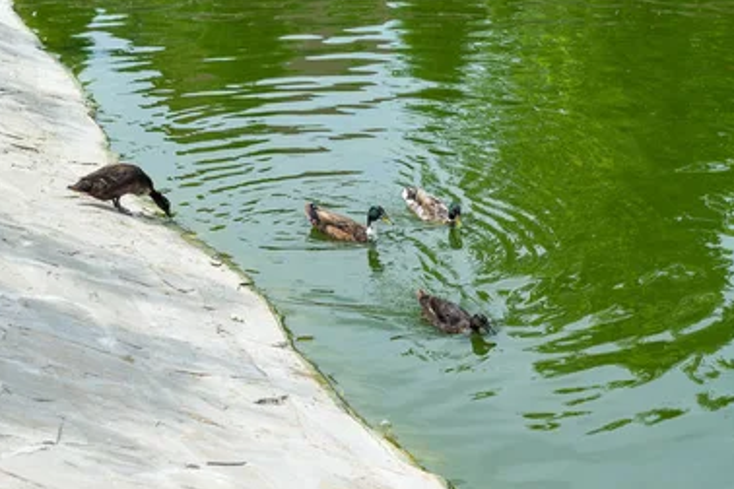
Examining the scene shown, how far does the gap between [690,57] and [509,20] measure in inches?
194

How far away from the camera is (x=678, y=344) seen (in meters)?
13.0

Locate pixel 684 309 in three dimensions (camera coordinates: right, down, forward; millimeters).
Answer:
(2946, 604, 13789)

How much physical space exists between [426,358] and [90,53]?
15.4 meters

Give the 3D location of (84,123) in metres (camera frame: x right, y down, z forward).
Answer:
(-3.89, -1.67, 20.57)

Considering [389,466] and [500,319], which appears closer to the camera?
[389,466]

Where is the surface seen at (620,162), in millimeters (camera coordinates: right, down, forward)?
(3159, -1029, 18523)

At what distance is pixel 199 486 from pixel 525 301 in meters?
5.50

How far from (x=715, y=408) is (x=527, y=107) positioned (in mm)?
10114

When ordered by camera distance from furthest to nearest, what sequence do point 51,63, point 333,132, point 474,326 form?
point 51,63
point 333,132
point 474,326

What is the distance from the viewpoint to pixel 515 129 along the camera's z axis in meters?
20.3

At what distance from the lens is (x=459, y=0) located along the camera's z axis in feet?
104

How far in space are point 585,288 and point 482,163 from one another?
4.51m

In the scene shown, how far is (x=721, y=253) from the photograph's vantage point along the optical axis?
15118mm

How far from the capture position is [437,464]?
11.1m

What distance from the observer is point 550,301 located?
13.9 metres

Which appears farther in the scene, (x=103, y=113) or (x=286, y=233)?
(x=103, y=113)

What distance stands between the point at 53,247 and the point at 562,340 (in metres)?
4.77

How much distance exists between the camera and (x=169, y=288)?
13.8 meters

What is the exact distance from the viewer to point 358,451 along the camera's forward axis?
1091 cm

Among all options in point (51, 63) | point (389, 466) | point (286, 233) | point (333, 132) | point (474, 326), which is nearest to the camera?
point (389, 466)

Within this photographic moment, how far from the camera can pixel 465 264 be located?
49.4 feet
